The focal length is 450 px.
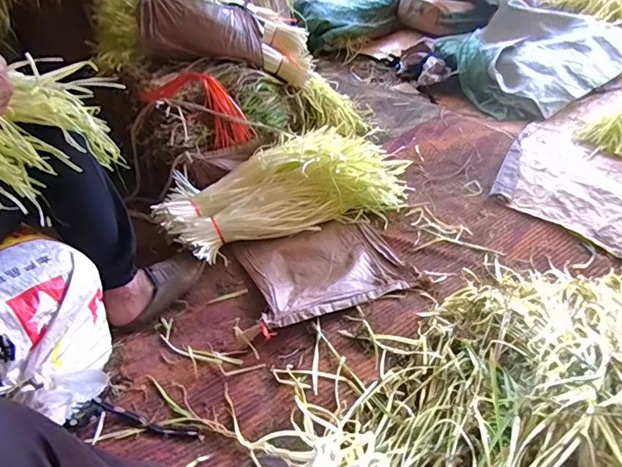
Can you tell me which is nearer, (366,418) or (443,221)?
(366,418)

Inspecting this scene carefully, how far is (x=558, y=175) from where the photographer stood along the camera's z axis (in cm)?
121.7

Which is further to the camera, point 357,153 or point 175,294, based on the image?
point 357,153

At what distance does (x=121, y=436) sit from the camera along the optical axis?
2.396 feet

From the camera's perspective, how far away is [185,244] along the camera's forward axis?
1.029 metres

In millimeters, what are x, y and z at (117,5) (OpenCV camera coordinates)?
(-561, -661, 1298)

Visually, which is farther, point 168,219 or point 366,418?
point 168,219

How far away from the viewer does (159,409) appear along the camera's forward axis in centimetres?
77.9

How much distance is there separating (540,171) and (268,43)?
0.879m

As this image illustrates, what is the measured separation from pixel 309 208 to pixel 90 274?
0.520 metres

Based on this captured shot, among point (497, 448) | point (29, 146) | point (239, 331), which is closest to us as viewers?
point (497, 448)

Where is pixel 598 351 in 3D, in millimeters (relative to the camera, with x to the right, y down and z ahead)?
(430, 176, 668)

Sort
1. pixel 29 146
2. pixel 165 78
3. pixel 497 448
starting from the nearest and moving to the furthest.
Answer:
pixel 497 448, pixel 29 146, pixel 165 78

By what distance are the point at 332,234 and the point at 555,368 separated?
1.913 ft

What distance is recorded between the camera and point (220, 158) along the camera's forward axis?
125.5cm

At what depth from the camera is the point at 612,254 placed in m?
1.006

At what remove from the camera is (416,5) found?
2284mm

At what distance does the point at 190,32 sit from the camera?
4.116 feet

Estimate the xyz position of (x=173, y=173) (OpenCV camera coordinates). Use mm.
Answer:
(-360, -158, 1174)

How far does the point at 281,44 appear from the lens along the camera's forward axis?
140.8cm

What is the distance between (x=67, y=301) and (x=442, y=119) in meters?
1.264

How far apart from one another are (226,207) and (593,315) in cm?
79.4

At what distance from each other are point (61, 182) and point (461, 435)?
0.779m
